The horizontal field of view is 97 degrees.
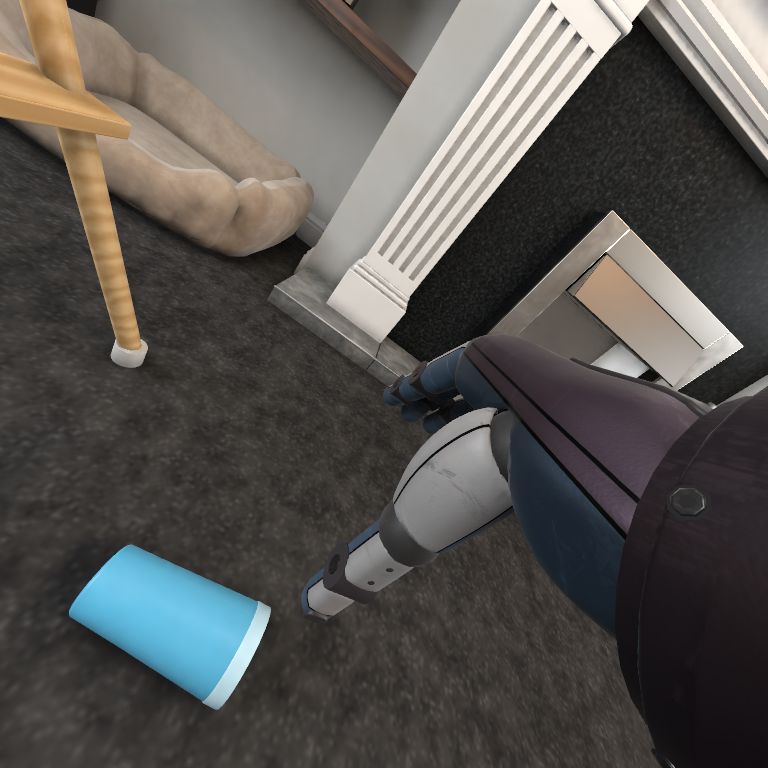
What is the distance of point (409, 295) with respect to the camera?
3.088ft

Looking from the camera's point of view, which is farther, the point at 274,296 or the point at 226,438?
the point at 274,296

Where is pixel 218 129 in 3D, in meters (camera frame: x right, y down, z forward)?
(-0.540, -0.830, 1.100)

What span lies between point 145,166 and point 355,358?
2.011ft

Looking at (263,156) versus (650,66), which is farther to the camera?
(263,156)

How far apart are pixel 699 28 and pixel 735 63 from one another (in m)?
0.10

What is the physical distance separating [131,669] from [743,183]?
1.38 meters

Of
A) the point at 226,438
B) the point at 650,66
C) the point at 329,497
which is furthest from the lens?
the point at 650,66

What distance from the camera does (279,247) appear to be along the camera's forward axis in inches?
46.39

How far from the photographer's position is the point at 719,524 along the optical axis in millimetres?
34

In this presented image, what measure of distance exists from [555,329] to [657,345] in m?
0.27

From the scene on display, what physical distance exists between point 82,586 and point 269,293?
0.74 meters

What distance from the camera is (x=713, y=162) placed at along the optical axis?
0.78m

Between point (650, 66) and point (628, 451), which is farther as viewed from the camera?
point (650, 66)

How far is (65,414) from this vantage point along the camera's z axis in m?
0.41

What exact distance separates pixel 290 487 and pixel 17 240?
58.4 cm

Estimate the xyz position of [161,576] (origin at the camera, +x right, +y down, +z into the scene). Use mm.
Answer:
(-201, 174, 304)

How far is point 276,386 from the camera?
26.53 inches

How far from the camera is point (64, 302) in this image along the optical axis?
51.0 cm

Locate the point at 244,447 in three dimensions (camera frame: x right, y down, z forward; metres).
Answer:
(-0.219, 0.100, 0.530)

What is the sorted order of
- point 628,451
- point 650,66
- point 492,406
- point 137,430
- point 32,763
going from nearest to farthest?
point 628,451 < point 492,406 < point 32,763 < point 137,430 < point 650,66

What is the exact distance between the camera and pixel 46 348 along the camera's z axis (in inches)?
17.59

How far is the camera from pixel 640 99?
741mm
